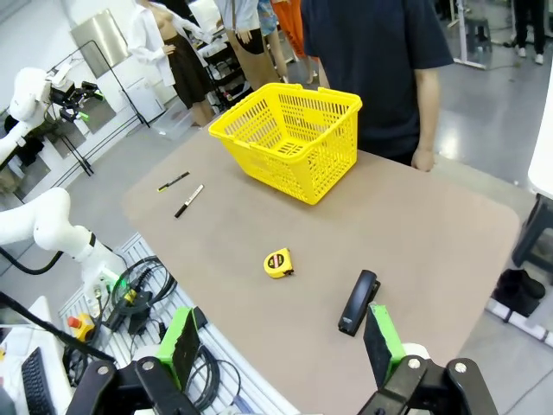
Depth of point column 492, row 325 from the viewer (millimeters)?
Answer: 1154 millimeters.
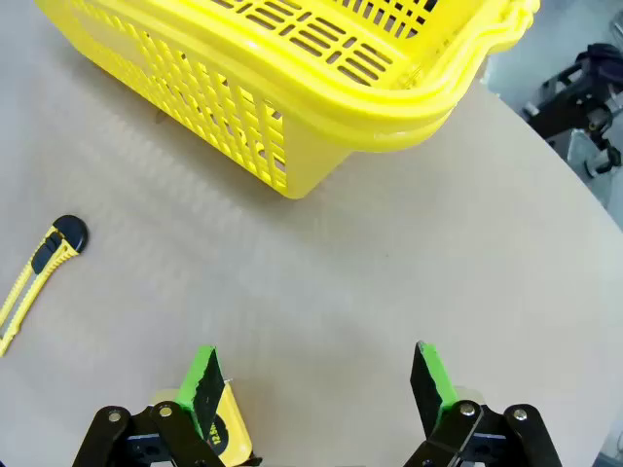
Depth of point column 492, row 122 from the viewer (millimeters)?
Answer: 309 millimeters.
